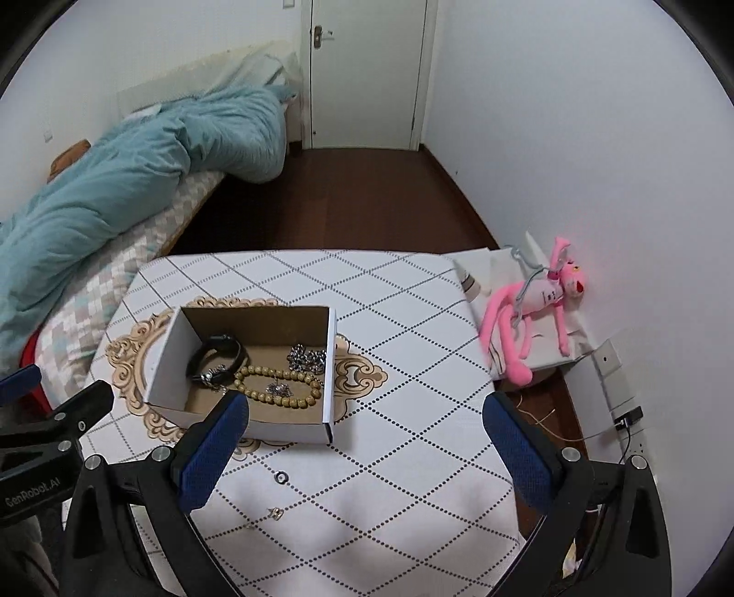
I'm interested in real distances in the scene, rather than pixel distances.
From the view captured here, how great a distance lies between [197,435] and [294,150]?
7.779 feet

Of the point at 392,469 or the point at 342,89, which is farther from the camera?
the point at 342,89

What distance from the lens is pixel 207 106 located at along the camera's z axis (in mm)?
898

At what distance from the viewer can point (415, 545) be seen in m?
0.196

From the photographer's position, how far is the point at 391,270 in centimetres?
42.6

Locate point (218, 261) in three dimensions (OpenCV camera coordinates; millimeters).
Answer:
(-244, -85, 423)

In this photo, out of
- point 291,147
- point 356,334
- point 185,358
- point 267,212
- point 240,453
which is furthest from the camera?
point 291,147

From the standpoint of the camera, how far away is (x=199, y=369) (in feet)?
0.976

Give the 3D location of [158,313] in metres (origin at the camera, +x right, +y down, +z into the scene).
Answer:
(-0.315, 0.002, 0.348)

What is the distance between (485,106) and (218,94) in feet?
4.701

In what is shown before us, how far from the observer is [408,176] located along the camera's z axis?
1.695 metres

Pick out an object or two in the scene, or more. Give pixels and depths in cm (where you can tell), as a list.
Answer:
- black watch [220, 354]: 31.4 cm
- silver chain [308, 358]
- teal duvet [115, 193]
- patterned table [413, 322]: 36.5 cm
- open cardboard box [170, 363]: 24.5 cm
- door [367, 69]: 148.2 cm

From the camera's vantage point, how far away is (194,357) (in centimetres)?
29.0

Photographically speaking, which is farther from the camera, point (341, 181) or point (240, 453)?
point (341, 181)

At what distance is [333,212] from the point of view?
134.7 cm

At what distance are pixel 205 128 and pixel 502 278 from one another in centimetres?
98.8

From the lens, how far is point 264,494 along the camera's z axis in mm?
221

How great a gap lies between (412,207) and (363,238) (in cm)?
39.9
